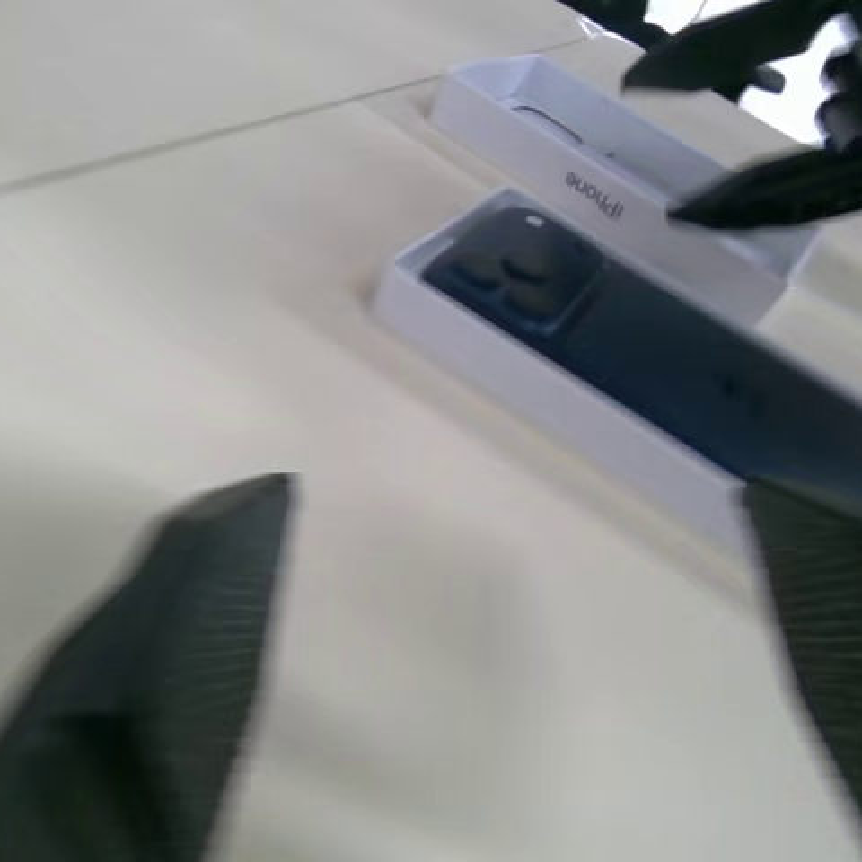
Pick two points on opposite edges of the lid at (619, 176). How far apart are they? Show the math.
True size ≈ 17.1 cm
Endpoints: (451, 72), (788, 282)
Apparent size = √((788 − 451)² + (282 − 72)²) = 397 px
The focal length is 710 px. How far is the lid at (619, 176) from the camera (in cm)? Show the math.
Depth = focal length × true size / apparent size = 710 × 17.1 / 397 = 30.6 cm
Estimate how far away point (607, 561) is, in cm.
17.6
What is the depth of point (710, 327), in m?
0.23
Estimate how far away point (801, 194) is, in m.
0.24
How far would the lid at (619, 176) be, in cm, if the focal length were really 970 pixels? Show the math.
Depth = focal length × true size / apparent size = 970 × 17.1 / 397 = 41.8 cm
